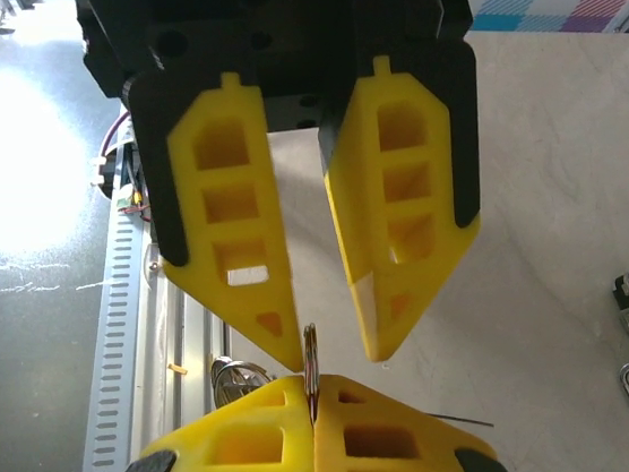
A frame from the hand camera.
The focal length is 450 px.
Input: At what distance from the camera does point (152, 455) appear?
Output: roughly 6.4 centimetres
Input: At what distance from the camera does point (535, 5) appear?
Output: roughly 76.5 centimetres
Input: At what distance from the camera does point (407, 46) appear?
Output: roughly 9.5 centimetres
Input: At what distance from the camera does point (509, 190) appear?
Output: roughly 59.7 centimetres
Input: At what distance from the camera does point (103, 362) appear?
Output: roughly 44.8 centimetres
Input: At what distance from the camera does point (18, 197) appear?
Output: roughly 51.5 centimetres
